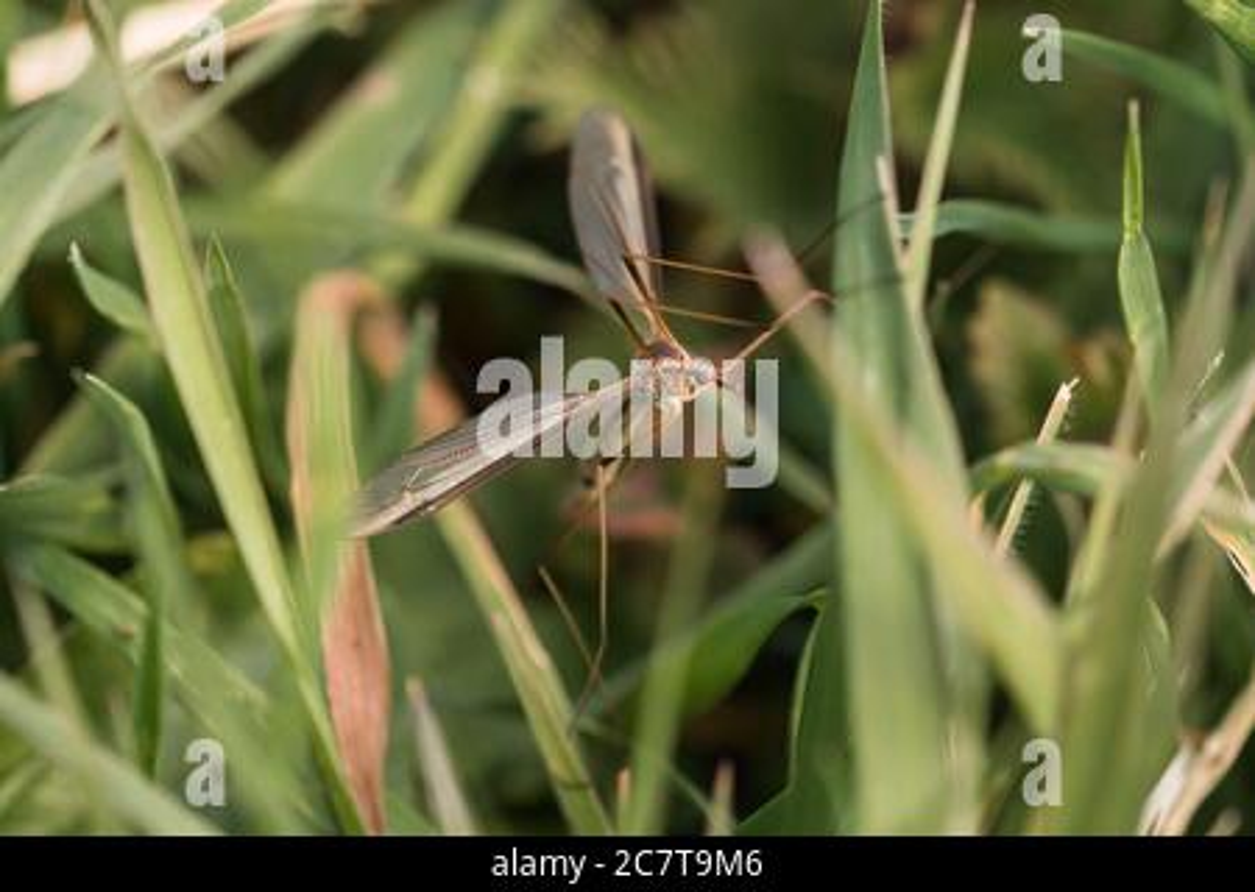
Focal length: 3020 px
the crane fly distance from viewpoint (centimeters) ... 20.9
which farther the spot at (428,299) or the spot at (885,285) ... spot at (428,299)
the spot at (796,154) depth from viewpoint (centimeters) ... 27.2
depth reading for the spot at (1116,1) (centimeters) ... 26.1
